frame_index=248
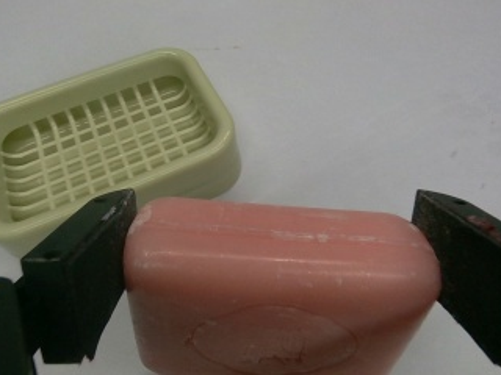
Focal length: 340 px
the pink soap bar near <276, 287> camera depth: 7.1 centimetres.
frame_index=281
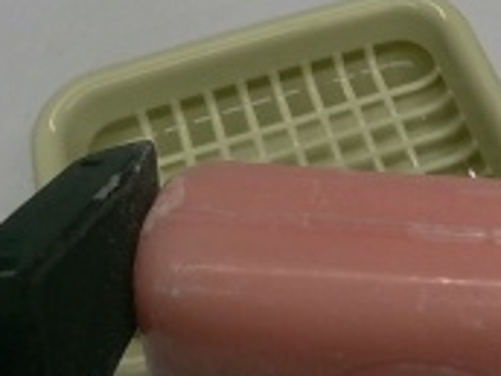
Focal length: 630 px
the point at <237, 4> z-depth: 22.3 centimetres.
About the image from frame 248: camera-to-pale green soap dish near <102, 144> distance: 17.9 centimetres.
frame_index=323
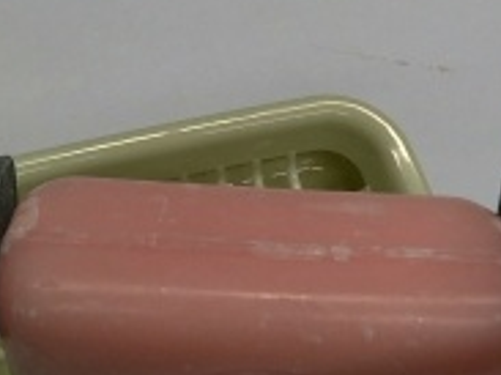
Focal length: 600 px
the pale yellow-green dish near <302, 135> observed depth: 15.5 centimetres.
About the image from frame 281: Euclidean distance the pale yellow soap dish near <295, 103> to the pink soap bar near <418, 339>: 12.0 centimetres.
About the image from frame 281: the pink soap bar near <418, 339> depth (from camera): 7.1 centimetres.
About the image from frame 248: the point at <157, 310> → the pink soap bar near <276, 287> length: 2.7 centimetres.
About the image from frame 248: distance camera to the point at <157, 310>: 7.5 centimetres.
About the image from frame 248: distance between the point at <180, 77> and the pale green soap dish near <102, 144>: 5.7 centimetres.
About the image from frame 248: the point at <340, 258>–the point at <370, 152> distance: 13.2 centimetres.
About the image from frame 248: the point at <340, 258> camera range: 7.4 centimetres.
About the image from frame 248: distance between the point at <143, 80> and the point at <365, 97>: 13.4 centimetres.
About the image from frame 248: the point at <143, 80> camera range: 19.1 centimetres.
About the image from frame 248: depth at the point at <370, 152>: 19.2 centimetres.
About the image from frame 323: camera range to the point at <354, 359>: 7.4 centimetres.
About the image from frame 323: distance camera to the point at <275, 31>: 20.2 centimetres.
